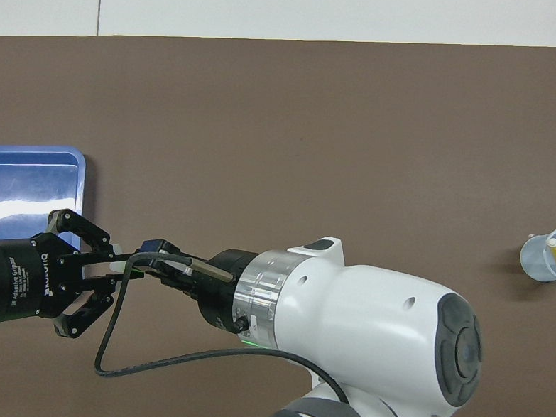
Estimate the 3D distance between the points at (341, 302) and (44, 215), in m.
0.733
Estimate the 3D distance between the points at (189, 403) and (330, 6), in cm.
77.9
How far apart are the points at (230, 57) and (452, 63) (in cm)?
42.5
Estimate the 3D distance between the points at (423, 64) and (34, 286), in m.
0.779
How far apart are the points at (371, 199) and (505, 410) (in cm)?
43.7
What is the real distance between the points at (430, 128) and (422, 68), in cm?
11.9
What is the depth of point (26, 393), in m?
0.825
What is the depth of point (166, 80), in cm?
92.4
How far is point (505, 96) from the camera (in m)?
0.926
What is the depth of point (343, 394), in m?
0.346
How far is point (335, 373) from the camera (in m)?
0.350
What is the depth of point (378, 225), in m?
0.886
